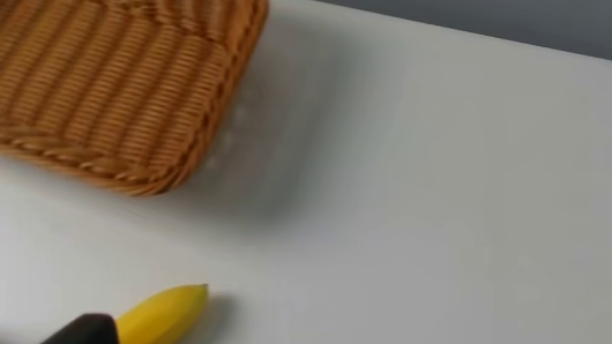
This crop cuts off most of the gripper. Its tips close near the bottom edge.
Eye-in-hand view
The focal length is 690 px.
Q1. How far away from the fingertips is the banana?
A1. 38.0 cm

